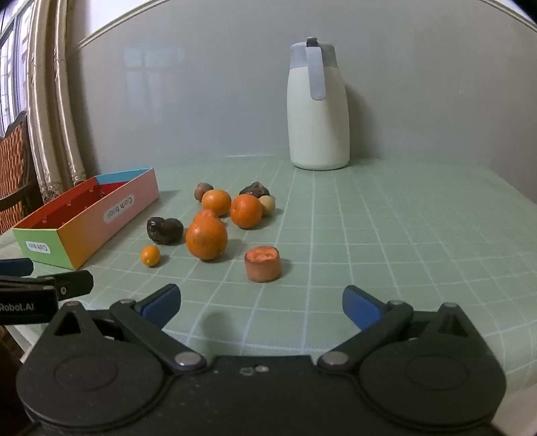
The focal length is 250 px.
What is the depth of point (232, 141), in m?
0.618
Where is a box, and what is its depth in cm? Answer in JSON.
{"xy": [66, 230], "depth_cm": 22.5}
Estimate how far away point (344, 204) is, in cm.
33.2
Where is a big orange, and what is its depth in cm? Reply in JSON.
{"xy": [205, 238], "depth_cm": 22.2}
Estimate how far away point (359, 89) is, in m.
0.486
